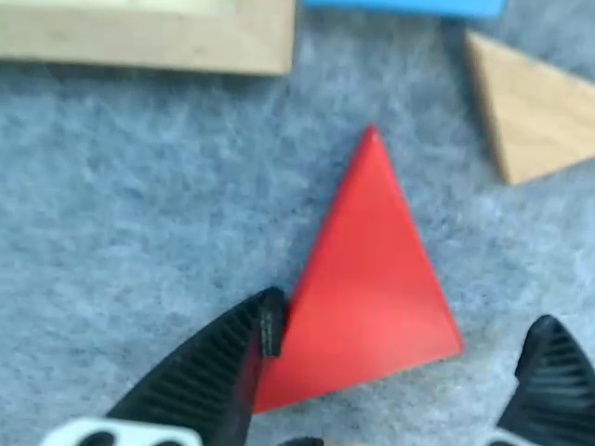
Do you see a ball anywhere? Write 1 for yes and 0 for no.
0
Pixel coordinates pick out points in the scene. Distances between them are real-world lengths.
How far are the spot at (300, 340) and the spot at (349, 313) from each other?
Roughly 15mm in a straight line.
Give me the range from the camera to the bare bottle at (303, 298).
There isn't a bare bottle in this view.
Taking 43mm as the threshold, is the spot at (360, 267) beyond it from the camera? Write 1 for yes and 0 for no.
1
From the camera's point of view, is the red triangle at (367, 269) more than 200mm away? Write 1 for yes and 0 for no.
0
